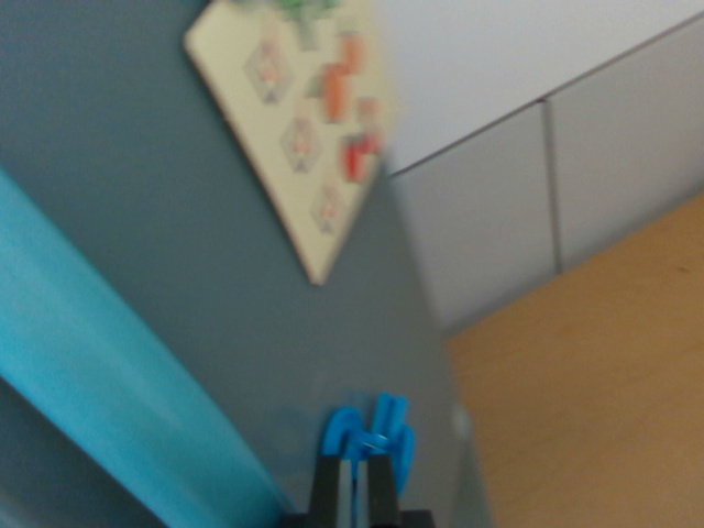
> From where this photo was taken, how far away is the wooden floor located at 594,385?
About 50.7 cm from the camera.
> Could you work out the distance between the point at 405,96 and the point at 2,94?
About 33.0 cm apart.
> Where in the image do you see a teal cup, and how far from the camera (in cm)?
This photo doesn't show any teal cup.
